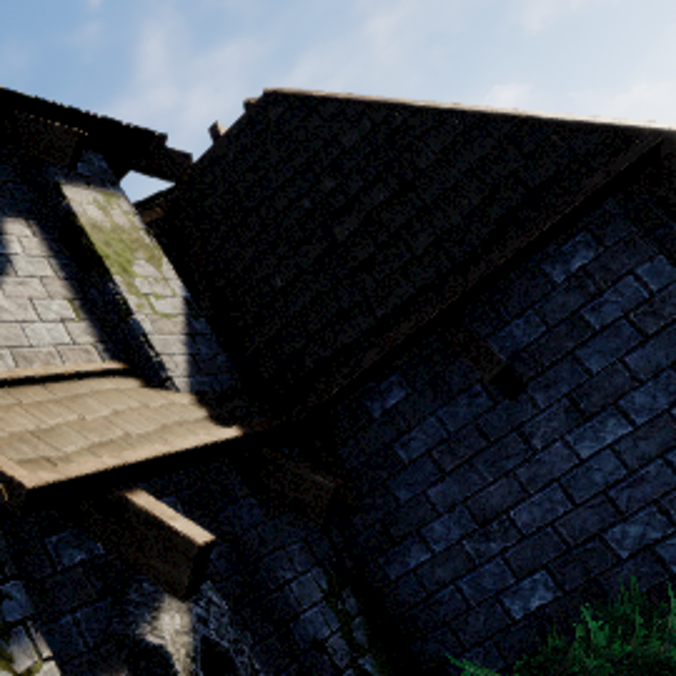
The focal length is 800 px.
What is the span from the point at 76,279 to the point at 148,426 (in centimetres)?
161

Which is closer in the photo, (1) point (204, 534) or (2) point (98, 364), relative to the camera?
(1) point (204, 534)

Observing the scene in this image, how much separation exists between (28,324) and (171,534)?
74.3 inches

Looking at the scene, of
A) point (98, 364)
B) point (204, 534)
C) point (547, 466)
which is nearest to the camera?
point (204, 534)

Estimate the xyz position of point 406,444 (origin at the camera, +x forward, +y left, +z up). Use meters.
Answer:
(6.10, -0.43, -0.70)

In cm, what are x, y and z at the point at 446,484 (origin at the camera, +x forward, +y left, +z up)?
(601, -68, -95)

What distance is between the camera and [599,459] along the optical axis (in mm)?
5629

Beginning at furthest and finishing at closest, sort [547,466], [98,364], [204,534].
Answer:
[547,466] > [98,364] > [204,534]

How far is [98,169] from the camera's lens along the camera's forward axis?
21.9 ft

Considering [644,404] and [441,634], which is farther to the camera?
[441,634]

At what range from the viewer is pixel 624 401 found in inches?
219

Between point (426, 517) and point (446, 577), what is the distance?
1.29ft

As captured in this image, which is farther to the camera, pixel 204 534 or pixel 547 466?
pixel 547 466

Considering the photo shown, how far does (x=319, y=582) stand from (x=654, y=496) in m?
2.09

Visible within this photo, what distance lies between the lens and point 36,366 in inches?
189

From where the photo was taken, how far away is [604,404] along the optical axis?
5600 millimetres

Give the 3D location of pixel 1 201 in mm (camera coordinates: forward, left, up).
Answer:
(5543, 2503, 1003)

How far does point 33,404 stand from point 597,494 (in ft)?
11.6

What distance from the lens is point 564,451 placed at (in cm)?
571

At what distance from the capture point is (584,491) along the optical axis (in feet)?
18.6

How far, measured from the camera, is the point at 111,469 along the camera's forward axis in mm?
3915

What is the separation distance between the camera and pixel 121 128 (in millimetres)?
6691

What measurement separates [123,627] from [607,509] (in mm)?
3079
